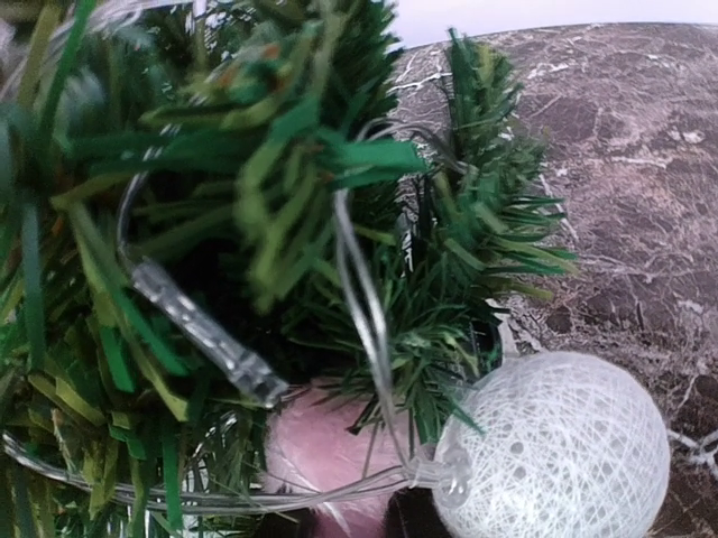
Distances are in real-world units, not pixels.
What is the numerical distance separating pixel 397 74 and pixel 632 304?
17.20 inches

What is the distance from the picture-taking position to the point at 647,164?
20.3 cm

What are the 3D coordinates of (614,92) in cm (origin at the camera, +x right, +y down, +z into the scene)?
(22.3, -14.9, 24.5)

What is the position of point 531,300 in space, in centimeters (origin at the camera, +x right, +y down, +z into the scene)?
(11.3, 1.9, 22.0)

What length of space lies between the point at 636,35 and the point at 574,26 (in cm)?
8.0

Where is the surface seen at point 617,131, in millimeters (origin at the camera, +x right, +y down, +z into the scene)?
(204, -105, 230)

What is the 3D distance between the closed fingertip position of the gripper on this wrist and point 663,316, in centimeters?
18.6

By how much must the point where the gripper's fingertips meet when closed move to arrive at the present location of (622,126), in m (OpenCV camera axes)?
(0.208, -0.162, 0.134)

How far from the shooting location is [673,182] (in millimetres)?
185

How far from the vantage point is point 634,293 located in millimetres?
178

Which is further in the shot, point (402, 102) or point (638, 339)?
point (402, 102)

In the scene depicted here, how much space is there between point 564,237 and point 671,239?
0.073 metres

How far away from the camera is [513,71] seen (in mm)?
339

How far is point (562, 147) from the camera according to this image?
0.845 feet

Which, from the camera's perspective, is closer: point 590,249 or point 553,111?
point 590,249

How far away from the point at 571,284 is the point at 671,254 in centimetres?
6.7

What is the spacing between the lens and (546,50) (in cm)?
32.1

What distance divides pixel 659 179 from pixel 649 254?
0.194 ft

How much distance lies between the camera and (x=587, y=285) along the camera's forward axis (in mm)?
200

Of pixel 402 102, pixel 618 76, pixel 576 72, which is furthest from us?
pixel 402 102

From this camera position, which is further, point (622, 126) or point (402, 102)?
point (402, 102)

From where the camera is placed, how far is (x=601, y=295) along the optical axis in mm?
191

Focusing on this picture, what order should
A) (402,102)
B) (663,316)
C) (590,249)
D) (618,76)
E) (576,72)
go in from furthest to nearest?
(402,102)
(576,72)
(618,76)
(590,249)
(663,316)

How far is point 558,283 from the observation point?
0.214 meters

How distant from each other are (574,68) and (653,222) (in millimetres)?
191
